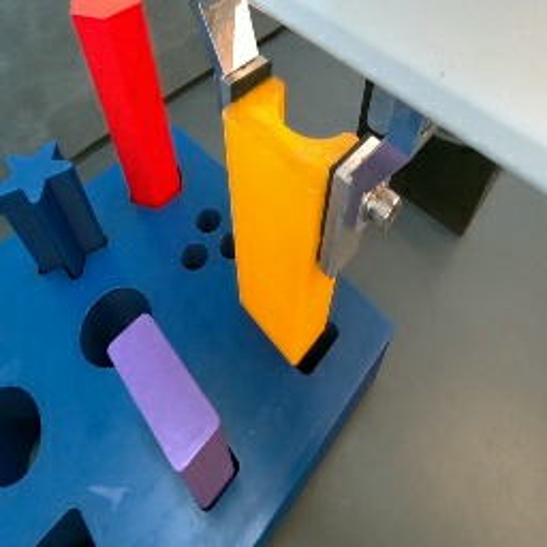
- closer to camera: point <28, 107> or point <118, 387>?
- Looking at point <28, 107> and point <118, 387>, the camera sits closer to point <118, 387>.
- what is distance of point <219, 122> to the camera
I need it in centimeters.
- Looking through the camera, point <219, 122> is about 38.5 cm away.
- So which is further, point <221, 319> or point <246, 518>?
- For point <221, 319> versus point <246, 518>, the deeper object is point <221, 319>.
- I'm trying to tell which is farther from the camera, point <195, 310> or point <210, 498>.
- Of point <195, 310> and point <210, 498>, the camera is farther from point <195, 310>.
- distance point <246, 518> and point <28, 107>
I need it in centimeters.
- The Euclidean distance from point <246, 518> to point <28, 107> measures 35.3 cm.
